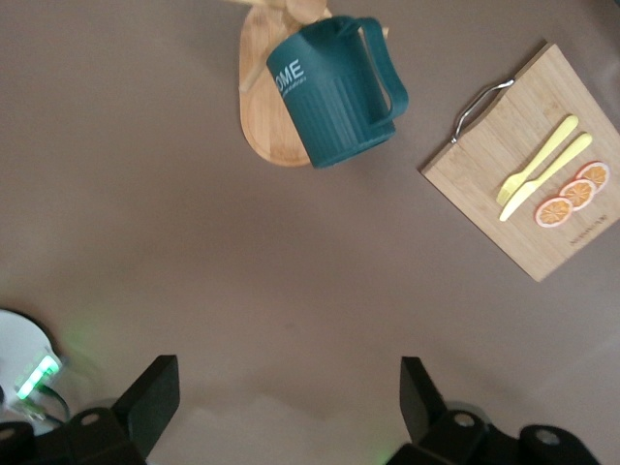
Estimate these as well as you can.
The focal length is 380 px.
Q1. whats the distance gripper tips -> the mug near (330, 72)
A1. 22.0 cm

